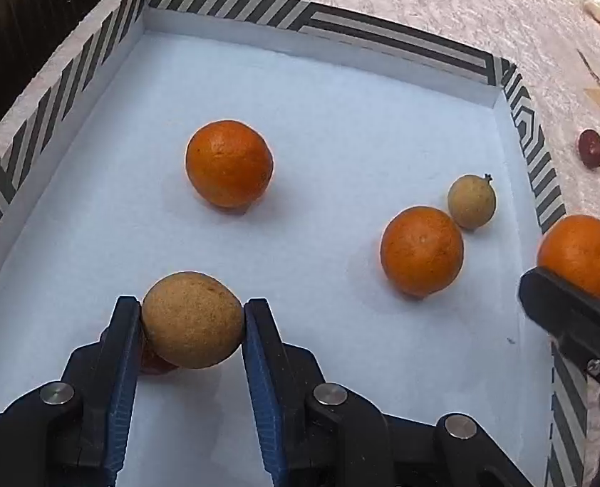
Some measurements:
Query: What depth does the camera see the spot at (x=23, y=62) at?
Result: around 36.0 centimeters
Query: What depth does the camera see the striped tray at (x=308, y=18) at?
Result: around 21.5 centimeters
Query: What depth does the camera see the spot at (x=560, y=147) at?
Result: around 24.8 centimeters
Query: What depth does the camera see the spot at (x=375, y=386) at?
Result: around 15.0 centimeters
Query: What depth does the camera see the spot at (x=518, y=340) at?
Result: around 17.0 centimeters
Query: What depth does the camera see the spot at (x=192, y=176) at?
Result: around 15.6 centimeters
